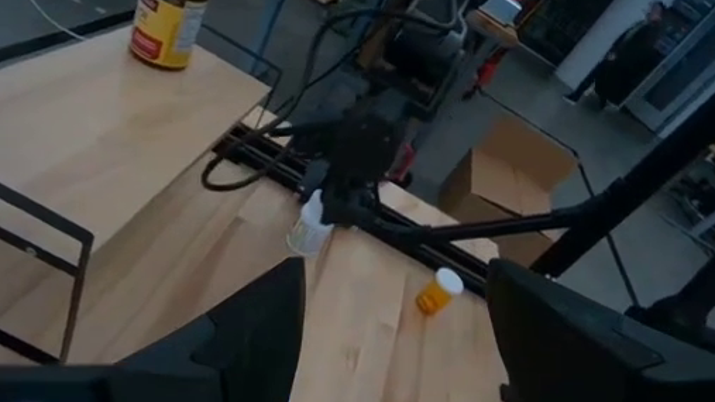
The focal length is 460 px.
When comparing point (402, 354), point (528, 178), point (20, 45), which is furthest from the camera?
point (528, 178)

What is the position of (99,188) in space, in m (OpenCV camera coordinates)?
(-0.220, -0.011, 0.390)

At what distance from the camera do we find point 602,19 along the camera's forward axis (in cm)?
533.3

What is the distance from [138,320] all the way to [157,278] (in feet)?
0.193

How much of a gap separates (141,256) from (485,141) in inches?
100.90

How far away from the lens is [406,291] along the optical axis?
2.384 ft

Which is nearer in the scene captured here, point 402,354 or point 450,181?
point 402,354

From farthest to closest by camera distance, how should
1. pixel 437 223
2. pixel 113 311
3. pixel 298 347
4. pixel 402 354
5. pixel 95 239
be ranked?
pixel 437 223 → pixel 402 354 → pixel 113 311 → pixel 95 239 → pixel 298 347

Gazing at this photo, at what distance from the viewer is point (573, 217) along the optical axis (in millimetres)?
696

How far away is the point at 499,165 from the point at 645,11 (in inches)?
156.38

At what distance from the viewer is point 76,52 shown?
0.509m

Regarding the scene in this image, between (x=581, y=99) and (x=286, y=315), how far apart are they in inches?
259.43

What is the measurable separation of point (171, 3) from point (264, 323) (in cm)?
53.7

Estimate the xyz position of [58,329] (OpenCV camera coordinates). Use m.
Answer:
(-0.288, 0.124, 0.438)

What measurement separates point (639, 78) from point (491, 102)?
2.166m

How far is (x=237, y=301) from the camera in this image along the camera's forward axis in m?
0.081

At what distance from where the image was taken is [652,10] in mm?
5208

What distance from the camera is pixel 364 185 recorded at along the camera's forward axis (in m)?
0.524

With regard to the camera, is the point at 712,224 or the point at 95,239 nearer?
the point at 95,239

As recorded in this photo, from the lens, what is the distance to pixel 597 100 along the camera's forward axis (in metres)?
5.929

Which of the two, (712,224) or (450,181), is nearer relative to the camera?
(450,181)

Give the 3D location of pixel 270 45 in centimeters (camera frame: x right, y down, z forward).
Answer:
(-61.4, -108.9, 321.3)

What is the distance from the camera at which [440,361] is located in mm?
653
